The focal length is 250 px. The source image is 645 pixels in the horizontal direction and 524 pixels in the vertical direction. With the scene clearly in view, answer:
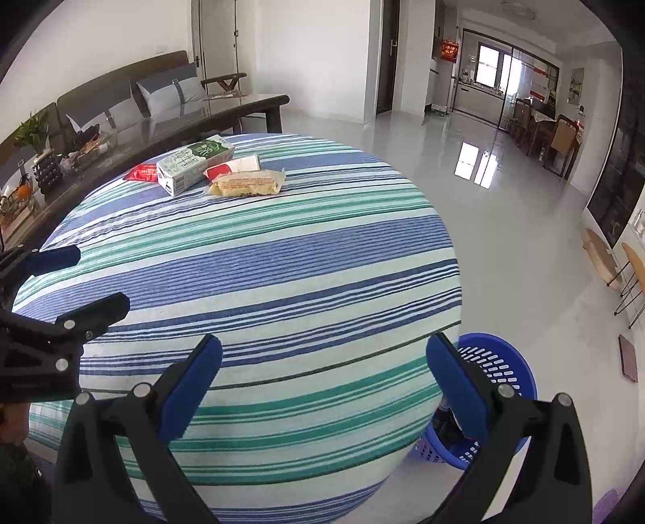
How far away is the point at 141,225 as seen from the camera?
0.248 meters

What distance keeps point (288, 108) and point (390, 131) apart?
3.993 ft

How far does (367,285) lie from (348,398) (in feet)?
0.292

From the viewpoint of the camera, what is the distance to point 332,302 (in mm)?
178

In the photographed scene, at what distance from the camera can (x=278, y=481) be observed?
0.094 meters

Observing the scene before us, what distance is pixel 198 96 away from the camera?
1.535 m

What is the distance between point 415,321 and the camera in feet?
0.545

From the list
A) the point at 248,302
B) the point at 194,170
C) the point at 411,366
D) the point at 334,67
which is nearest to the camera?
the point at 411,366

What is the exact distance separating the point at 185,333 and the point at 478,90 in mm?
5950

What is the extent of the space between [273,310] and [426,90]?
3811 millimetres

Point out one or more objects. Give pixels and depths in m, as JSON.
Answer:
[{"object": "blue basket", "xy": [498, 364], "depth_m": 0.390}]

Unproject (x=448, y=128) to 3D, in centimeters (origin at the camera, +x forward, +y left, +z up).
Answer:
(259.9, -169.1, 190.5)

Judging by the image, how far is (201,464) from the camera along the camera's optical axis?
0.095 m

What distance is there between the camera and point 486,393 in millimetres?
63

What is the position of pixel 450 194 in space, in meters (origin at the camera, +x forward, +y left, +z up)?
(1.277, -0.757, 0.451)

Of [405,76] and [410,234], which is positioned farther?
[405,76]

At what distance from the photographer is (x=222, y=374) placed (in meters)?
0.137

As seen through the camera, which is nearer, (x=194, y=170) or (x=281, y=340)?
(x=281, y=340)
